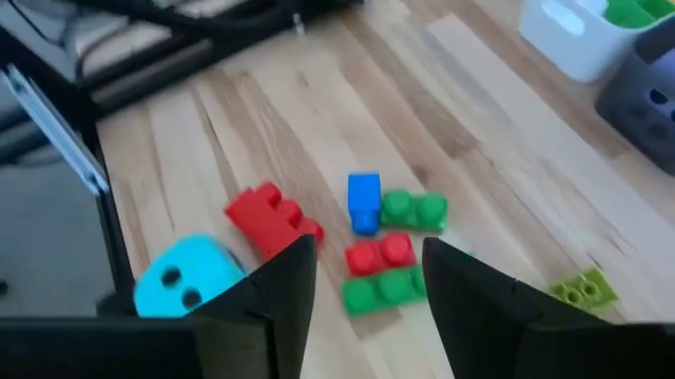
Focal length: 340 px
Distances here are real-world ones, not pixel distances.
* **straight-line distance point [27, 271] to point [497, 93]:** 1714 mm
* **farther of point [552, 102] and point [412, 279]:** point [552, 102]
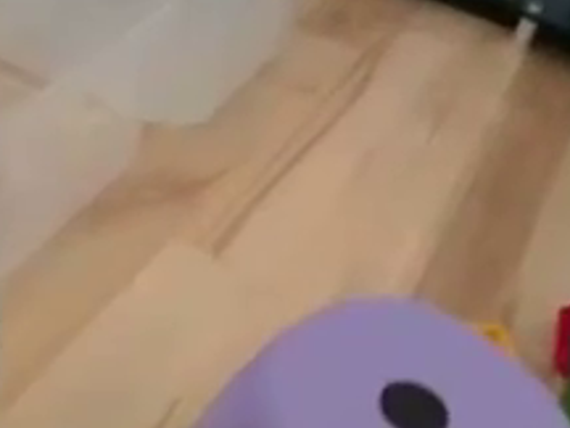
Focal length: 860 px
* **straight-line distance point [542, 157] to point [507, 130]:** 26 mm
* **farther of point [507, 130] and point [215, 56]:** point [507, 130]
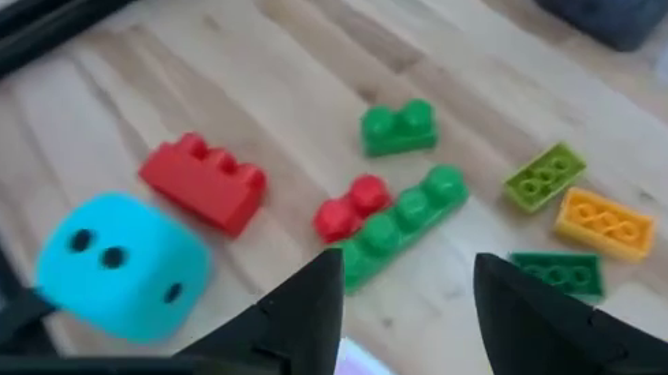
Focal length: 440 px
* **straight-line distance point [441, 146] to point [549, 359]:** 331 mm
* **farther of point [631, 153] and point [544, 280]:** point [631, 153]
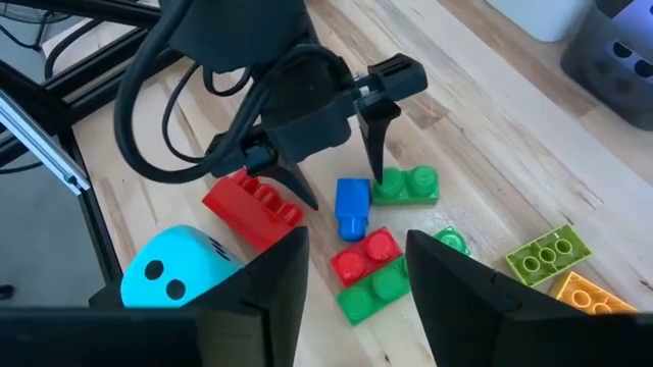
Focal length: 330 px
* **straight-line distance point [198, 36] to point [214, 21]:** 10 mm
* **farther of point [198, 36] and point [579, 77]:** point [579, 77]
